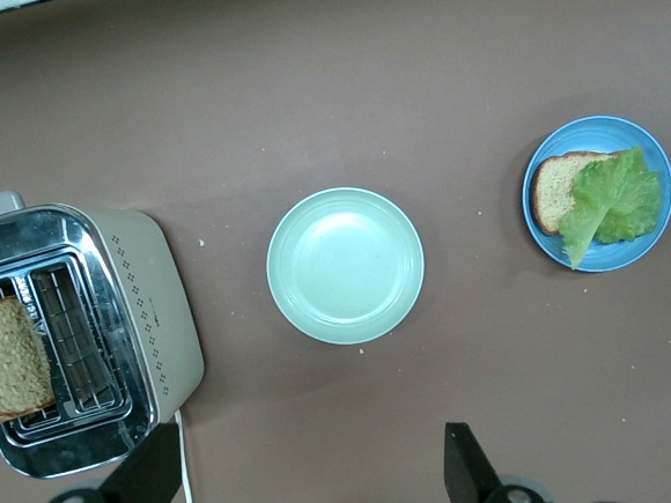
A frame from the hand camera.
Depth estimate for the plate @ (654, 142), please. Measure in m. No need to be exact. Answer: 0.56 meters.
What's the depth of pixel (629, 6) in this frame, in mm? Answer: 579 millimeters.
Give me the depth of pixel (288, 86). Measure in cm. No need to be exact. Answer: 58 centimeters.
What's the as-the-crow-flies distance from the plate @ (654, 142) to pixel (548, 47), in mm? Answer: 181 millimeters.
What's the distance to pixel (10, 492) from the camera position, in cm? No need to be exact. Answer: 60 centimeters.
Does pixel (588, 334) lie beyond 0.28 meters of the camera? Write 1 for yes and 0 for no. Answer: 1
